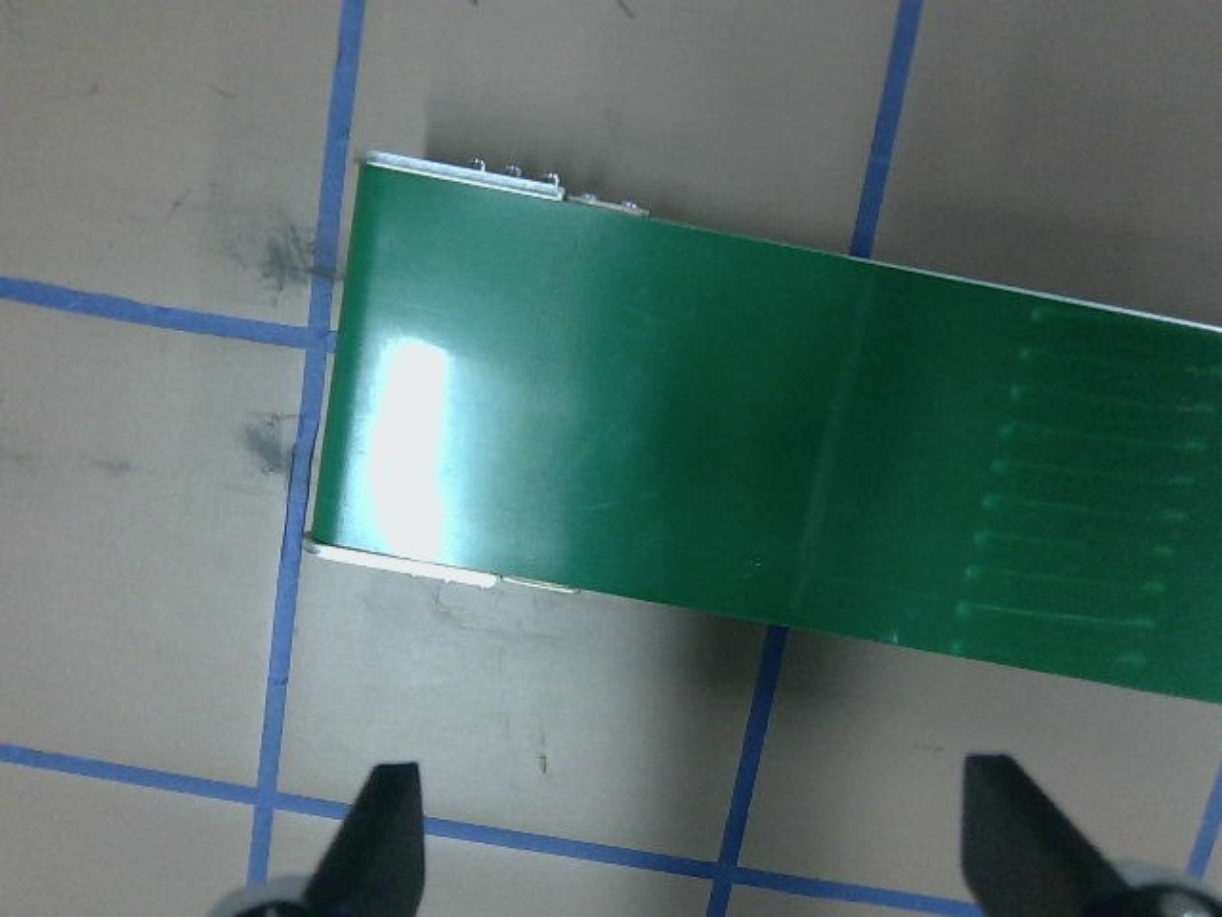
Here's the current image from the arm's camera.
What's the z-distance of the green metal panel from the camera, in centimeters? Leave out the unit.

35.0

